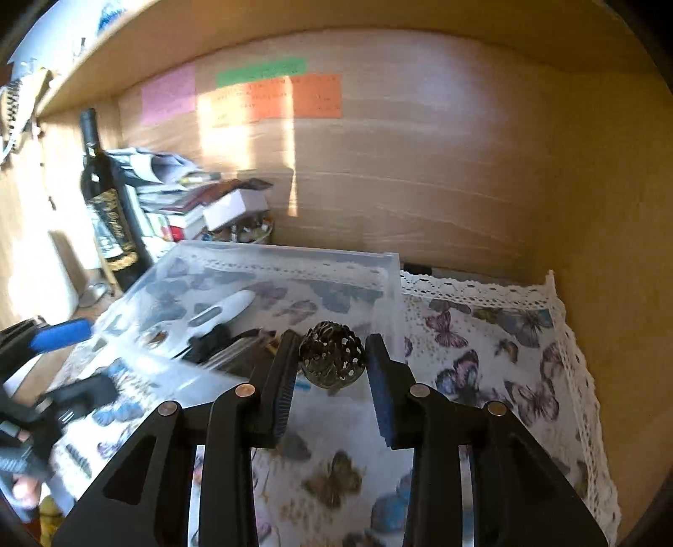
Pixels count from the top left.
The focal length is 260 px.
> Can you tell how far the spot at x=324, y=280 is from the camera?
12.9 inches.
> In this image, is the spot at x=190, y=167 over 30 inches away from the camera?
No.
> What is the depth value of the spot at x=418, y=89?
9.4 inches.
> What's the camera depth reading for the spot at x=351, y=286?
12.5 inches.
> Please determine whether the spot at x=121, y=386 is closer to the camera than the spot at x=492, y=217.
Yes.
